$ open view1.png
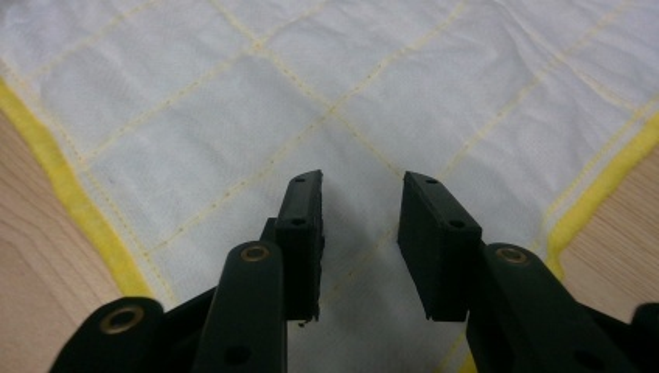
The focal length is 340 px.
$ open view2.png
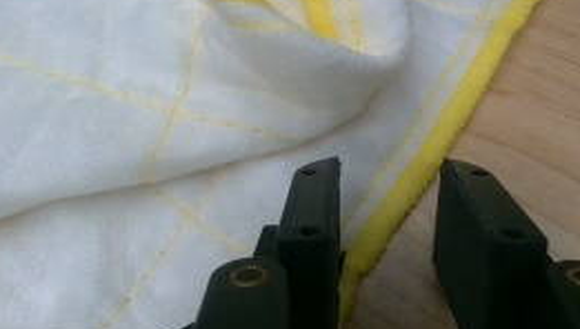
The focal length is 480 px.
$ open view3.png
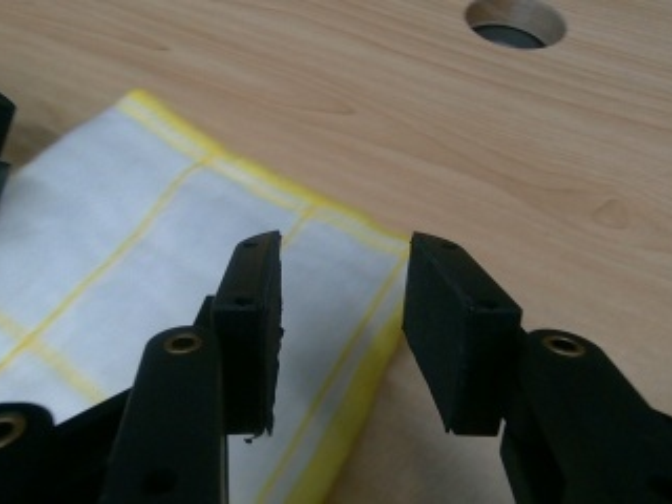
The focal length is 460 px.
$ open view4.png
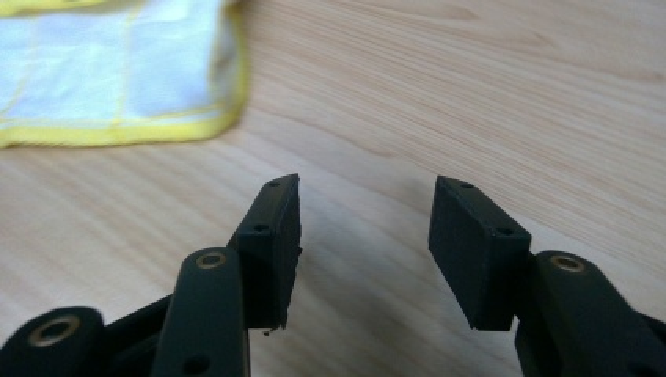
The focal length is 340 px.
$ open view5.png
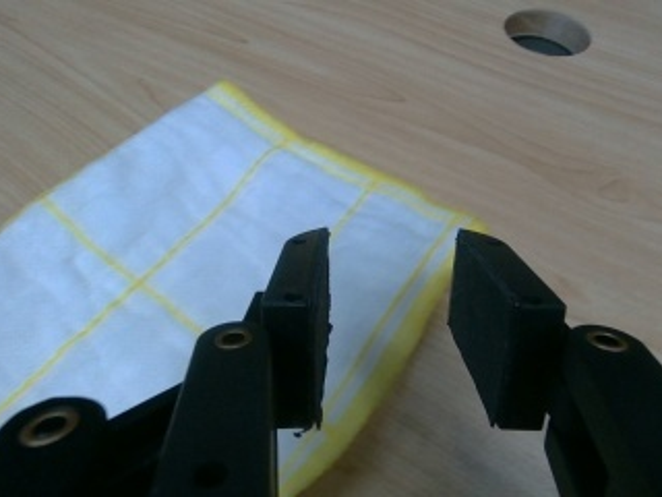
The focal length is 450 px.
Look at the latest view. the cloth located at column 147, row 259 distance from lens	6.8 inches
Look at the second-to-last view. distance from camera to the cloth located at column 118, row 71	5.9 inches
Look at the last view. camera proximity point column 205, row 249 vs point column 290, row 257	point column 290, row 257
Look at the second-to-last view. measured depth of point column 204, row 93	5.5 inches
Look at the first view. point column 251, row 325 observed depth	2.0 inches
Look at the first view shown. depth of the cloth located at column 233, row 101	6.2 inches
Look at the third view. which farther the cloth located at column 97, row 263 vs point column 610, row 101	point column 610, row 101
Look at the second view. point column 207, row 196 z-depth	4.8 inches
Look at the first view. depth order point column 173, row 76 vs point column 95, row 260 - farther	point column 173, row 76
